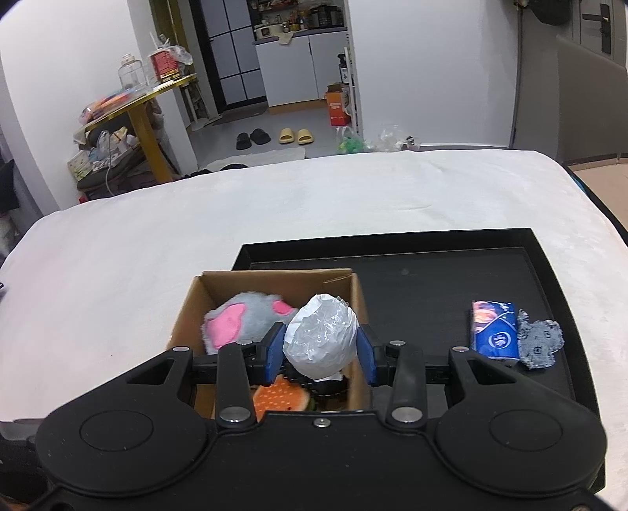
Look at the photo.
Q: Has the surface at [451, 305] got more than 70 cm of space between it and the camera? (yes/no)
A: no
Q: Which sits further from the lens, the surface at [242, 18] or the surface at [437, 291]?
A: the surface at [242, 18]
Q: Estimate the camera's range to the surface at [400, 205]. In cm, please.
A: 47.0 cm
Q: distance camera the surface at [443, 130]
In cm, please.
A: 139.6 cm
